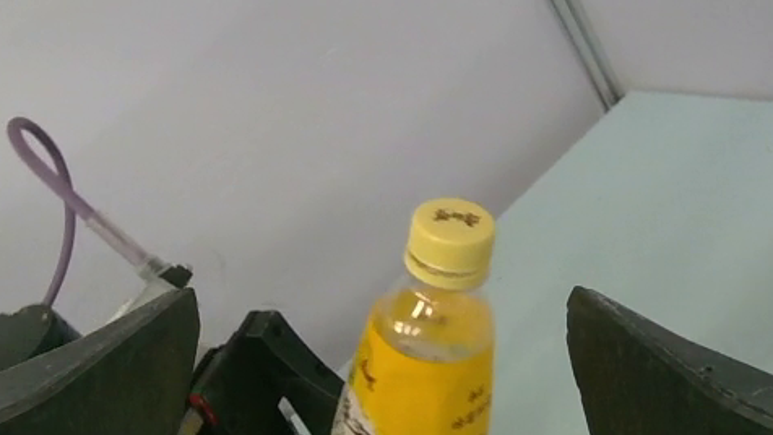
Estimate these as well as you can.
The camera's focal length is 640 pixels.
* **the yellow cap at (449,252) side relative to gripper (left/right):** right
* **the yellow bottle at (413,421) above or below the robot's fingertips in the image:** below
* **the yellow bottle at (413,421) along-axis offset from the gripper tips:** 1.7 centimeters
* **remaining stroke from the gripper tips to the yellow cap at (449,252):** 5.0 centimeters
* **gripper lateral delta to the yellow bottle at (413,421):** right: 1.2 centimeters
